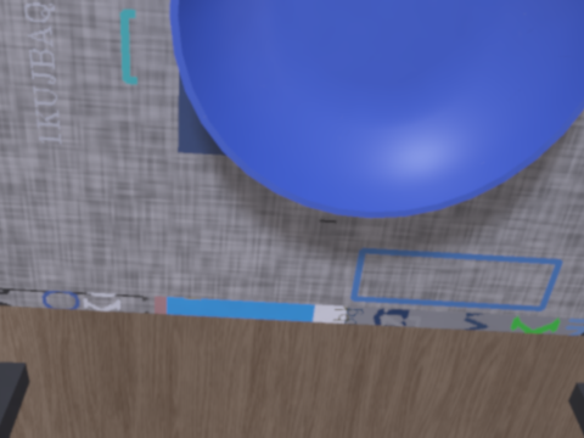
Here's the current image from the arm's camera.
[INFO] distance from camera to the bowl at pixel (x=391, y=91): 0.29 meters.
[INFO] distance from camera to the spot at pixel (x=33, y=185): 0.31 meters.
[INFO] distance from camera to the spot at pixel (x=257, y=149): 0.27 meters.
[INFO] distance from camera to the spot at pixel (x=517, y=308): 0.36 meters.
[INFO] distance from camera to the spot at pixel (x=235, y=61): 0.26 meters.
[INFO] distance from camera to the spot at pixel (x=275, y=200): 0.32 meters.
